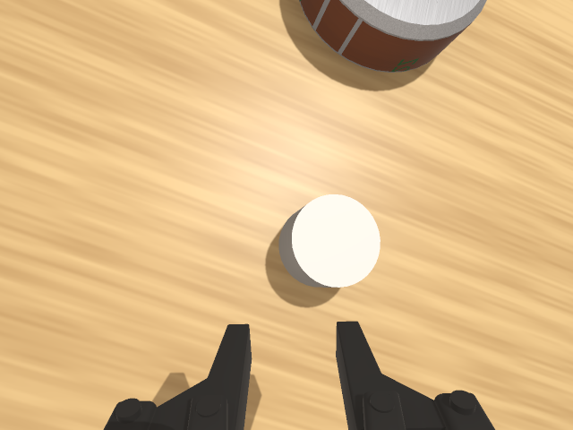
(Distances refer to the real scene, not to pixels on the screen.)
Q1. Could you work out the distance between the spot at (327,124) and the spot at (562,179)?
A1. Around 0.130 m.

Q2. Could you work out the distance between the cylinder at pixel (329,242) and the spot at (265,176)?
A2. Around 0.044 m.

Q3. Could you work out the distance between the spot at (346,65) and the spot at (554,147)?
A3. Around 0.120 m.

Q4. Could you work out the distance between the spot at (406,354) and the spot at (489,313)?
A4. Around 0.047 m.

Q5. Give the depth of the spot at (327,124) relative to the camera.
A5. 0.187 m or so.

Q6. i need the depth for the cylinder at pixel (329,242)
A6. The camera is 0.153 m from the cylinder at pixel (329,242).

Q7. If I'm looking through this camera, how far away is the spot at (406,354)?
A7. Approximately 0.177 m.

